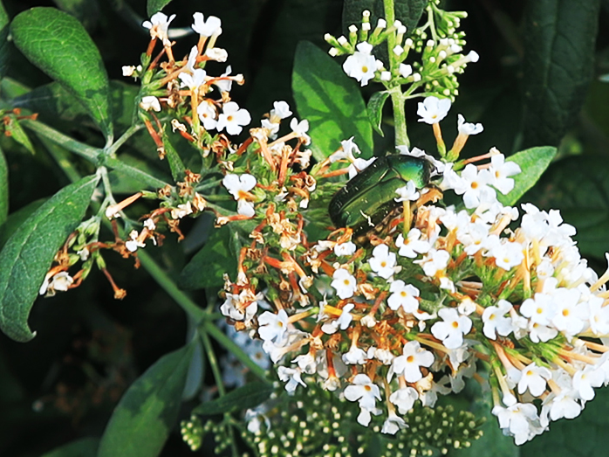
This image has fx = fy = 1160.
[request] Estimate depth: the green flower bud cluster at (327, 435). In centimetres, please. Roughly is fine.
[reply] 24
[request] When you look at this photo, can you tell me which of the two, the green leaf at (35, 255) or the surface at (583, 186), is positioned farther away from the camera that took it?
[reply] surface at (583, 186)
